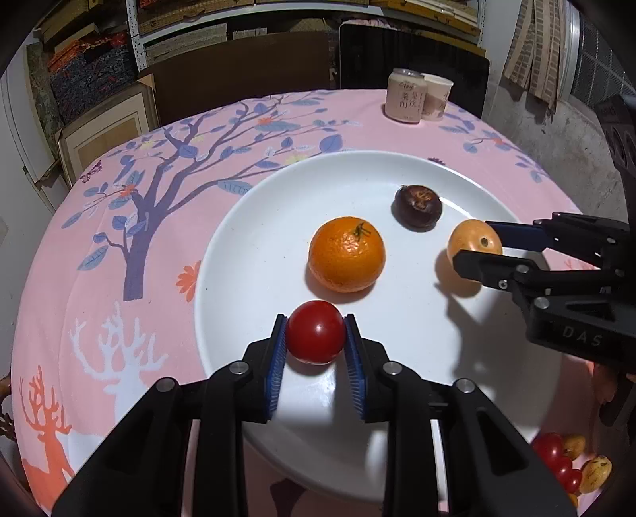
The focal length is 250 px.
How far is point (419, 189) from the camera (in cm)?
18.1
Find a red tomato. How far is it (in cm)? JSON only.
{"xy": [314, 334], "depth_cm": 10.4}
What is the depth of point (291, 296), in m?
0.153
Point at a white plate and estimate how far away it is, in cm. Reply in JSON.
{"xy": [253, 275], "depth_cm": 15.2}
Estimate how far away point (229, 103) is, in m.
0.910
